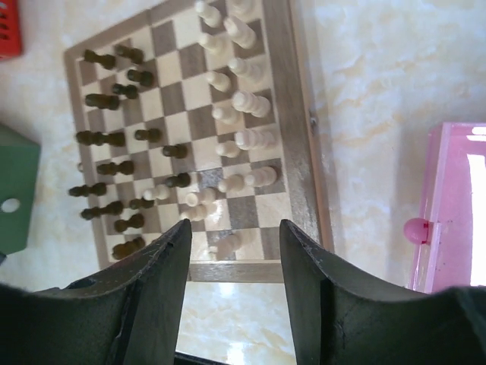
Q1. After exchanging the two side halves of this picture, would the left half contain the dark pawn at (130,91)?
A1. no

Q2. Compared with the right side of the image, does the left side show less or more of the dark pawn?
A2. more

